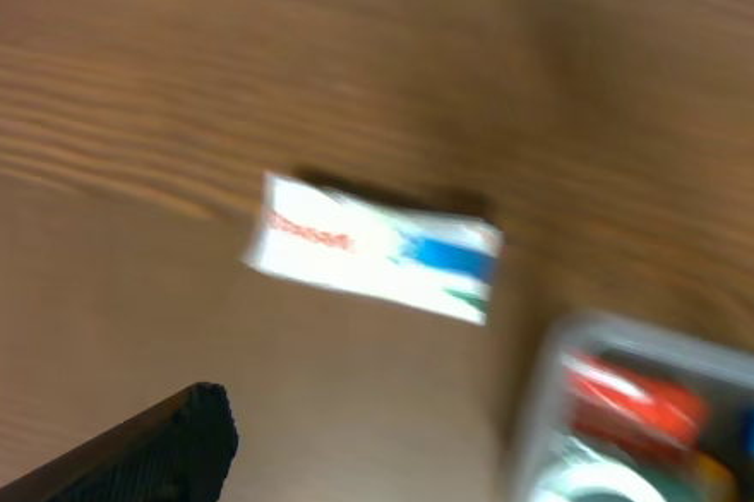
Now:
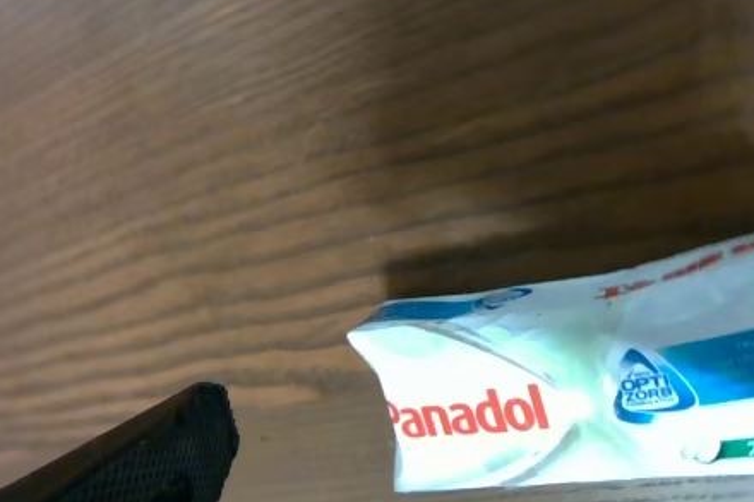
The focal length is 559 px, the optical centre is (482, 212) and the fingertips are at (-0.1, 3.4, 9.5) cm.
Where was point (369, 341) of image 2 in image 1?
[287, 185]
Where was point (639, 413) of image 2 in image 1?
[402, 260]
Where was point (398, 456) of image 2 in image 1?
[264, 241]
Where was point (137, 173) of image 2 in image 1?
[178, 52]
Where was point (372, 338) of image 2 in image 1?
[289, 184]
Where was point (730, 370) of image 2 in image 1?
[448, 260]
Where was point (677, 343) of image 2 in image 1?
[432, 240]
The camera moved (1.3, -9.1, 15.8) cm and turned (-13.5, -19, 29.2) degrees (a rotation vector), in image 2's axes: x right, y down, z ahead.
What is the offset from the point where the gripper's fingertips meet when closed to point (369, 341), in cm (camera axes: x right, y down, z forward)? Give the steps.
Match in image 1: (287, 185)
Lens distortion: small
Corrected for the turn = (287, 185) rotated by (13.5, 19, -29.2) degrees = (449, 110)
Disparity in y = 110 - 341 = -231 px
Pixels from centre = 110 - 212 = -102 px
Depth = (focal length * move down - pixels from centre * move ahead) / disparity = (559 * (-9.1) - (-102) * 15.8) / (-231) = (-5086.9 - (-1611.6)) / (-231) = -3475.3 / (-231) = 15.0 cm
Right of the camera = (x - centre x) * depth / focal length = (369 - 482) * 15.0 / 559 = -3.0 cm
Down from the camera = (y - centre y) * depth / focal length = (341 - 212) * 15.0 / 559 = 3.5 cm
Offset = (right, down, depth) - fingertips = (-3.0, 3.5, 15.0) - (-0.1, 3.4, 9.5) = (-2.9, 0.1, 5.5) cm
Is that point where the fingertips would close? no
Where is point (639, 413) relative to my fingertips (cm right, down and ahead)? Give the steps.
Match in image 1: (402, 260)
Lens distortion: small
Corrected for the turn = (402, 260) rotated by (13.5, 19, -29.2) degrees = (583, 118)
Disparity in y = 118 - 413 = -295 px
Pixels from centre = 118 - 212 = -94 px
Depth = (focal length * move down - pixels from centre * move ahead) / disparity = (559 * (-9.1) - (-94) * 15.8) / (-295) = (-5086.9 - (-1485.2)) / (-295) = -3601.7 / (-295) = 12.2 cm
Right of the camera = (x - centre x) * depth / focal length = (639 - 482) * 12.2 / 559 = 3.4 cm
Down from the camera = (y - centre y) * depth / focal length = (413 - 212) * 12.2 / 559 = 4.4 cm
Offset = (right, down, depth) - fingertips = (3.4, 4.4, 12.2) - (-0.1, 3.4, 9.5) = (3.5, 1.0, 2.7) cm
Is that point where the fingertips would close? no
